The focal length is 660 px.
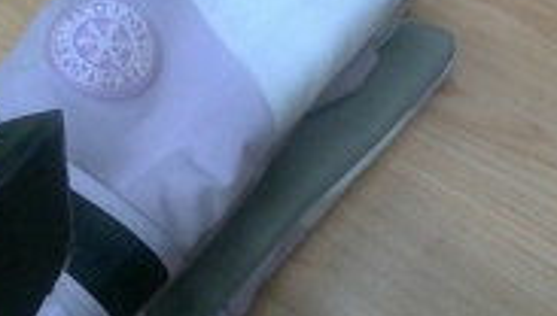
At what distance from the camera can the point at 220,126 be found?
0.551ft

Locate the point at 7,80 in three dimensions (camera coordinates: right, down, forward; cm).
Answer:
(-7.5, -2.2, 17.9)

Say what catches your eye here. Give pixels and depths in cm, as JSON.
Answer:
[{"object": "round badge", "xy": [105, 44], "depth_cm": 17.4}]

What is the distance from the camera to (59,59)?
0.564 ft

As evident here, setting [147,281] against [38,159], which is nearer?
[38,159]

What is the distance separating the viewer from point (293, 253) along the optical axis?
0.222 metres

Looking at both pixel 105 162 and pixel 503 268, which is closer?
pixel 105 162

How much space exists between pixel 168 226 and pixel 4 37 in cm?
17.1

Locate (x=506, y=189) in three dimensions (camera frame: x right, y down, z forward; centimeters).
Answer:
(7.9, 1.1, 23.5)

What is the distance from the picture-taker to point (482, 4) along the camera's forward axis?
0.943 ft

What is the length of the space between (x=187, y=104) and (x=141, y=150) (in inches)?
0.66

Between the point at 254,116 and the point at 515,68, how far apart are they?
0.142 m

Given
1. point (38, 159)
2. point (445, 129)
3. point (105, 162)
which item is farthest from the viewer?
point (445, 129)

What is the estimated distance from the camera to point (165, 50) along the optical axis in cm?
18.0

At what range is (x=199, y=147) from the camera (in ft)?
0.546

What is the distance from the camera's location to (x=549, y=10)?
0.284 metres

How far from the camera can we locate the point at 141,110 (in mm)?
174

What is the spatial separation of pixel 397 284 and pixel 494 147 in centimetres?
6.7
